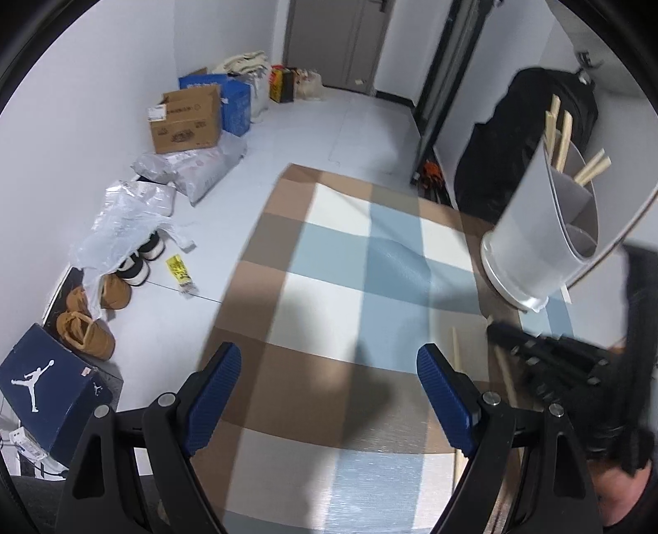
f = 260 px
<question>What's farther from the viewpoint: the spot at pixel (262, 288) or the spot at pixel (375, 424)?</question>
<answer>The spot at pixel (262, 288).</answer>
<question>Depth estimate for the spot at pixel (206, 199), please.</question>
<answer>833 mm.</answer>
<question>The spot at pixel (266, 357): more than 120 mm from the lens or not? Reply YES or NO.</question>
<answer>YES.</answer>
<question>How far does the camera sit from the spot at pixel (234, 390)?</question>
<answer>146 mm.</answer>
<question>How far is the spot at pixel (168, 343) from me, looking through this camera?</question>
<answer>530 mm.</answer>
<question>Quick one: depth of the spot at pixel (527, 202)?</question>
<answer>182 mm.</answer>
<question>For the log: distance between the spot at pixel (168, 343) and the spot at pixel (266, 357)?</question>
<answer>530 mm.</answer>
